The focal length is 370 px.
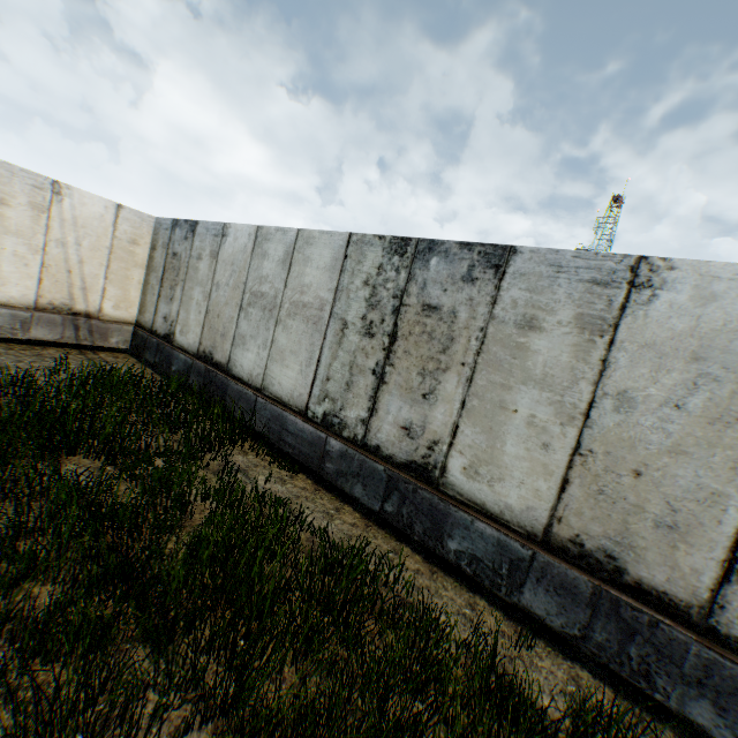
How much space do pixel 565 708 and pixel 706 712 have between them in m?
1.09

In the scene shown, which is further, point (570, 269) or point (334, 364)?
point (334, 364)

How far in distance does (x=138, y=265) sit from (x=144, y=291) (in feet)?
2.19

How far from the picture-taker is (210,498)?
4.51 meters

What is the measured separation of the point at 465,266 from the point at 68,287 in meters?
9.49

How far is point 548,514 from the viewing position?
3.70 meters

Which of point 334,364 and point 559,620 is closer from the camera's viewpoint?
point 559,620

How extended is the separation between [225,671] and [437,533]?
2668mm

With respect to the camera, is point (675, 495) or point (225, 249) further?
point (225, 249)

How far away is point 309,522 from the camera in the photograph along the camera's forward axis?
4.33 meters

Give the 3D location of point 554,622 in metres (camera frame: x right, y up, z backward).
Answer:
(1.79, -2.45, -3.58)

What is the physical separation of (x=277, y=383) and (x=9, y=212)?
7088 millimetres

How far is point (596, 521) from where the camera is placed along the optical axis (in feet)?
11.3

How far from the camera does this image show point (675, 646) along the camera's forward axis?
3039 millimetres

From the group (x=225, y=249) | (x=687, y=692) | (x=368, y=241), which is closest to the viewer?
(x=687, y=692)

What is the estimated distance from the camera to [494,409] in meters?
4.10

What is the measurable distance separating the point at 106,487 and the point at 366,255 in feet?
14.0

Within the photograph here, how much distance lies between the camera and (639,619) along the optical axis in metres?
3.19

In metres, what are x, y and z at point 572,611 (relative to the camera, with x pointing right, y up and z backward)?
(1.93, -2.30, -3.49)

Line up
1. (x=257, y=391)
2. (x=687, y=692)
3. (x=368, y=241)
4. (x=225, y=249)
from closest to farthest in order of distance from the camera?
(x=687, y=692)
(x=368, y=241)
(x=257, y=391)
(x=225, y=249)

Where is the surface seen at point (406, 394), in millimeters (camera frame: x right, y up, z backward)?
(487, -337, -4793)

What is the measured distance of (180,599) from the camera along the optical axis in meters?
2.71

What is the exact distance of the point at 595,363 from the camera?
354cm
